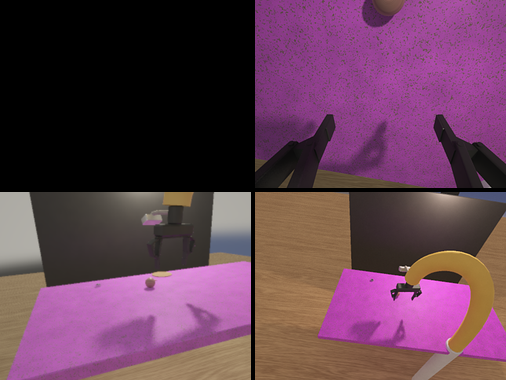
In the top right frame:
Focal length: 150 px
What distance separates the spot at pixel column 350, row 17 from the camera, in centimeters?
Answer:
21.3 cm
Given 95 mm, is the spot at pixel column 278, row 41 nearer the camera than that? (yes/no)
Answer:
No
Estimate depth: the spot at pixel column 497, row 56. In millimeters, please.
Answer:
227 mm
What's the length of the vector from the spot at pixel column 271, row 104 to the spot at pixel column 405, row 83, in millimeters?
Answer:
245 mm
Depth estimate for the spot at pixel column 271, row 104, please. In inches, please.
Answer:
11.1 in
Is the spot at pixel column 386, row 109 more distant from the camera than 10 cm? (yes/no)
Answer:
Yes
